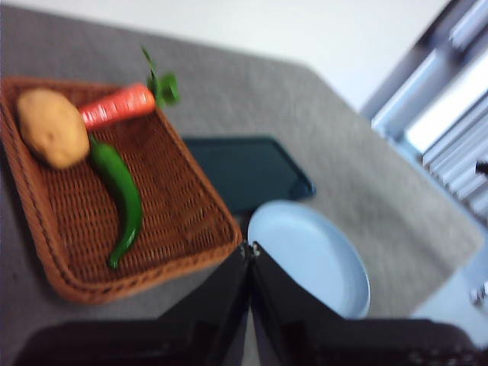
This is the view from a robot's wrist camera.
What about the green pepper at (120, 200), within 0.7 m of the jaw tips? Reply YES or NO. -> YES
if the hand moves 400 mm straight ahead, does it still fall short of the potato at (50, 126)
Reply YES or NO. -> NO
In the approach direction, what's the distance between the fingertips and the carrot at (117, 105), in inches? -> Around 13 in to go.
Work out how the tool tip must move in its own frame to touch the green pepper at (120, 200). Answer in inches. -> Go 6 in to the left, 3 in down and 9 in forward.
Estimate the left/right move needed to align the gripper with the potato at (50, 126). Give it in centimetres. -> Something like 21 cm to the left.
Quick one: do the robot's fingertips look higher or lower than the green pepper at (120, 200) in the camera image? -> The robot's fingertips are lower in the camera image.
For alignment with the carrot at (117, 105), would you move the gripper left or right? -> The carrot at (117, 105)? left.
